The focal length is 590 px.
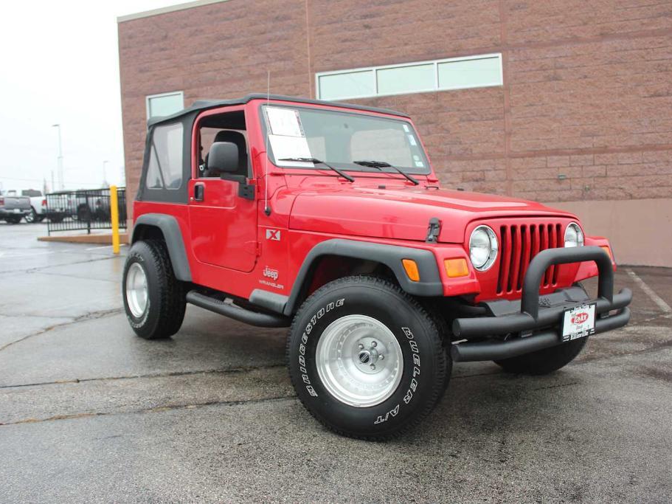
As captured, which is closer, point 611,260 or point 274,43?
point 611,260

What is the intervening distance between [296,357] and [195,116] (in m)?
2.43

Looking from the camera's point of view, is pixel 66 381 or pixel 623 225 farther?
pixel 623 225

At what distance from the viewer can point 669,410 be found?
11.5 ft

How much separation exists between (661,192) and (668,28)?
8.96ft

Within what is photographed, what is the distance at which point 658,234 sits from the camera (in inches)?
399

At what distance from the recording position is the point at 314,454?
2955 millimetres

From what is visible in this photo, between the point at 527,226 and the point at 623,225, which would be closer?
the point at 527,226

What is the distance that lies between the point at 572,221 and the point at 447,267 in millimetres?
1187

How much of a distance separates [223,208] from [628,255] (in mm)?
8585

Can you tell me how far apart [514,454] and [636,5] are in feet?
31.9

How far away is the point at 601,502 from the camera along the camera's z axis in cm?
245

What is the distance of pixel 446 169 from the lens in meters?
11.2

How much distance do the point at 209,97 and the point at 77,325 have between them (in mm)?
8336

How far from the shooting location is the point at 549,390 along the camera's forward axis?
3.91 m

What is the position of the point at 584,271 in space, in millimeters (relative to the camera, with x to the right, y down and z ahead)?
(1556, 120, 3685)

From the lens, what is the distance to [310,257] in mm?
3317

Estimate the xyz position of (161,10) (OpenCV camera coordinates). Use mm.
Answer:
(-3941, -5461, 13356)

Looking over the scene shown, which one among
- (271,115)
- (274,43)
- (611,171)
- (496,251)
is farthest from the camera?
(274,43)

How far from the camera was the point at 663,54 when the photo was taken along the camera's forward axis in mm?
9897

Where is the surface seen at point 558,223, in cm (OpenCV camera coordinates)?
(129, -16, 343)

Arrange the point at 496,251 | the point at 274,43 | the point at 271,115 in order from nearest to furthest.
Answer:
the point at 496,251 < the point at 271,115 < the point at 274,43

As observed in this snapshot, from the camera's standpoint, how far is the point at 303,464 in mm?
2836
